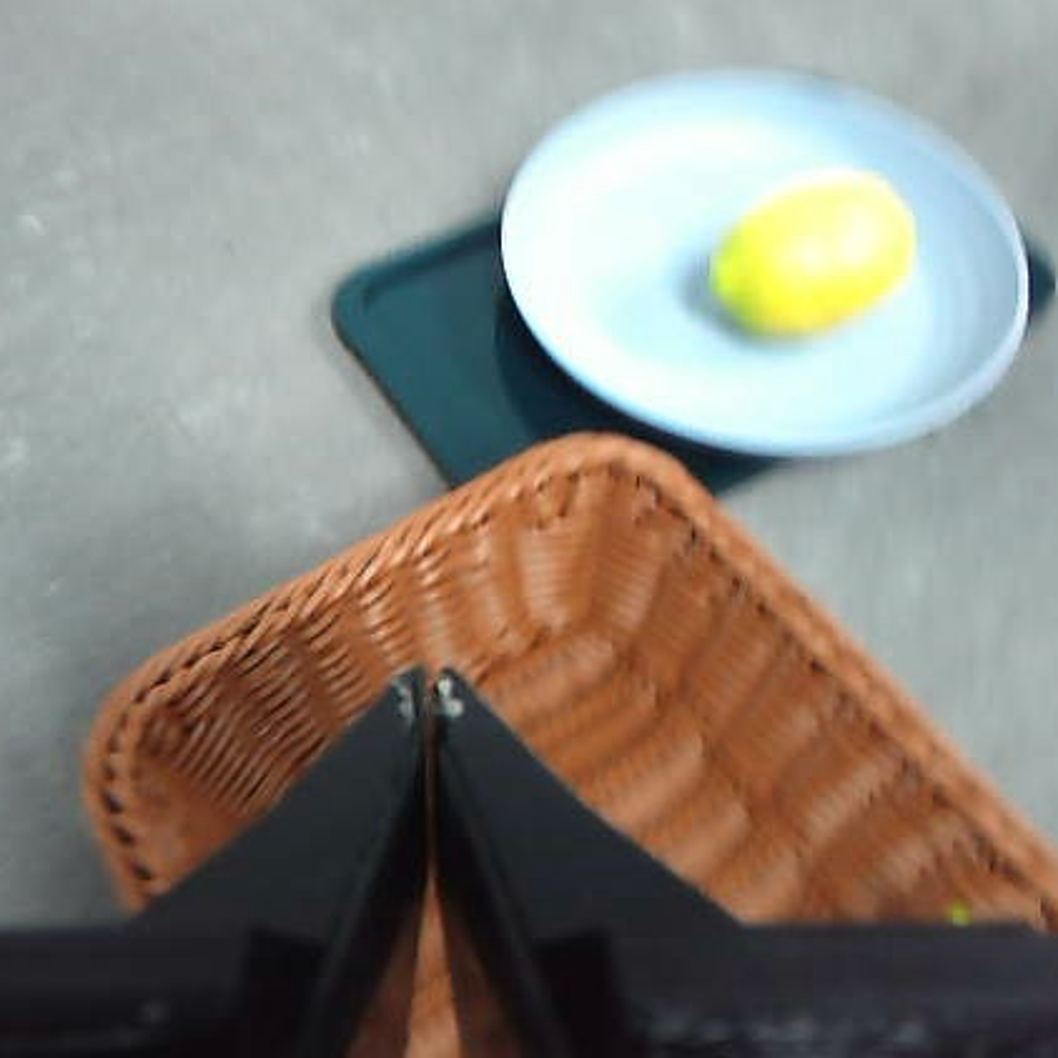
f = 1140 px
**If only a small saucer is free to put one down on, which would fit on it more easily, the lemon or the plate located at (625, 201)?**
the lemon

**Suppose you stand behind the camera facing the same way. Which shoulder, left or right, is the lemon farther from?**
left

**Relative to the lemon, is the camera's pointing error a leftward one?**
yes

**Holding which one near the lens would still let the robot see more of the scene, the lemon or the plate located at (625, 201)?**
the lemon

